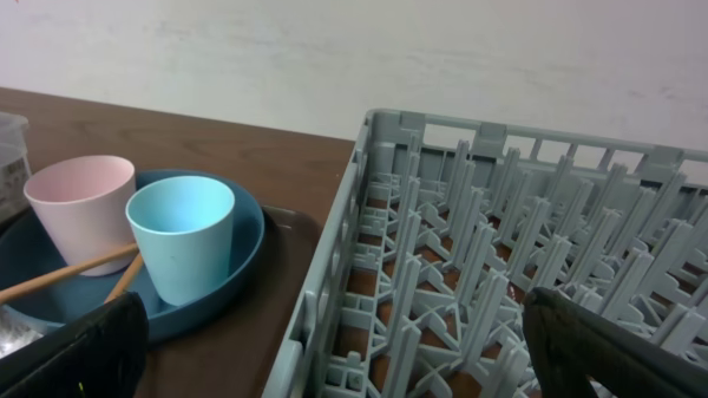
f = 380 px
The brown tray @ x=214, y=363 is located 211 millimeters from the end effector's fingertips.
